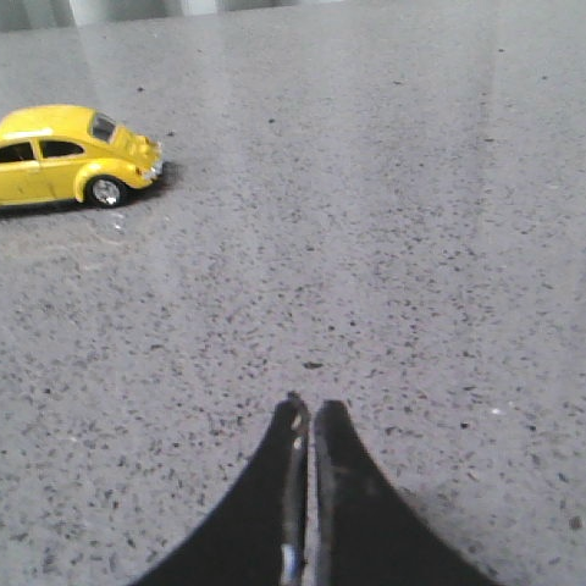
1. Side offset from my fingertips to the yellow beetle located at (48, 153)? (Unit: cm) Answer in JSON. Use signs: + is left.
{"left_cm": 11.6}
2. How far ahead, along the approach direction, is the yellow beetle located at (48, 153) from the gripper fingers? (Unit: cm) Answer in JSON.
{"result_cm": 18.2}
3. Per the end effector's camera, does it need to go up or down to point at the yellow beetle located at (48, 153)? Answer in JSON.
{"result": "up"}
